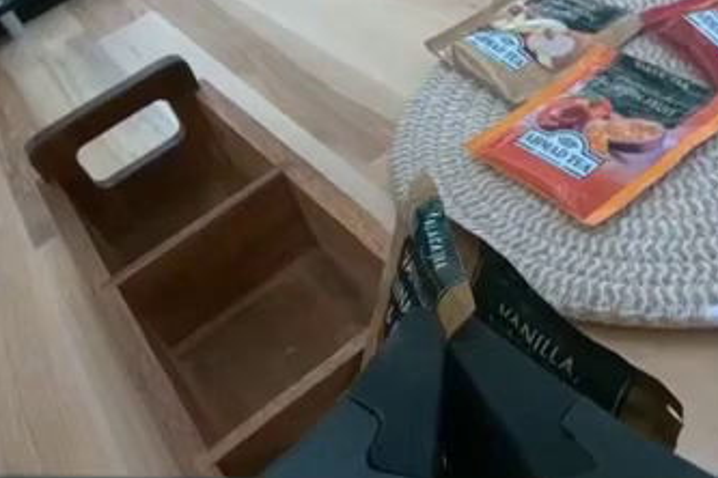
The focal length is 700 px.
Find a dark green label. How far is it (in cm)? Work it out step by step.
Location: (650, 91)
Edge pixels: (601, 74), (690, 112)
Apparent span = sqrt((690 - 601)^2 + (112 - 74)^2) = 97 px
Real span: about 3.8 cm
Depth = focal length * real span / apparent span = 700 * 3.8 / 97 = 27.4 cm
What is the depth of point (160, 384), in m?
0.18
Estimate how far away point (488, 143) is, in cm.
26.6
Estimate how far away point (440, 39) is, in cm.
32.1
